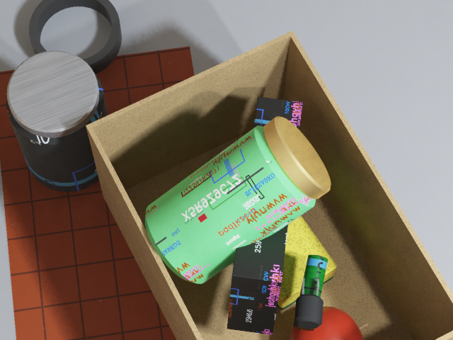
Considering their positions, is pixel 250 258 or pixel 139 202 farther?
pixel 139 202

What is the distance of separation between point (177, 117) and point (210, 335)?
207 mm

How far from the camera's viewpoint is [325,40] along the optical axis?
1.252 metres

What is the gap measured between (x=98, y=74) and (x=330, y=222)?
282 mm

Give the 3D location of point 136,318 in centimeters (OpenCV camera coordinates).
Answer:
(-8.5, 14.0, 113.8)

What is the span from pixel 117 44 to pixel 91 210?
0.576 ft

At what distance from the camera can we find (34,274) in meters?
1.154

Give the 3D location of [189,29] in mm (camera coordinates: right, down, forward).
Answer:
(-39, -146, 1256)

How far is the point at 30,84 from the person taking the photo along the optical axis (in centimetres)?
107.2

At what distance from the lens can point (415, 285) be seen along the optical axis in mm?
1044

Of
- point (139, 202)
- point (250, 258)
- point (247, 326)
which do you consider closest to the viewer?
point (250, 258)

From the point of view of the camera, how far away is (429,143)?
120.9 cm

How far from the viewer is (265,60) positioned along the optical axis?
42.47 inches

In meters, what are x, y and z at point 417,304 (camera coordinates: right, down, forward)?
(0.168, 0.118, 1.063)

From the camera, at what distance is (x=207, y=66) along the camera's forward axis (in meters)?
1.240

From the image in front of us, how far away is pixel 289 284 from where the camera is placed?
111.3 cm

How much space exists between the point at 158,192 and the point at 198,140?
0.218 feet

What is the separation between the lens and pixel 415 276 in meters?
1.031

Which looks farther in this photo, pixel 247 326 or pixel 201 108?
pixel 201 108

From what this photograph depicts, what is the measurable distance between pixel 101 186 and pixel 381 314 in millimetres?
291

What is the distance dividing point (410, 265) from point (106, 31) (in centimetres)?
42.3

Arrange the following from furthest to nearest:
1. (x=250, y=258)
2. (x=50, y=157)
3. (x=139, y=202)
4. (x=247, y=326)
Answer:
(x=139, y=202) > (x=50, y=157) > (x=247, y=326) > (x=250, y=258)
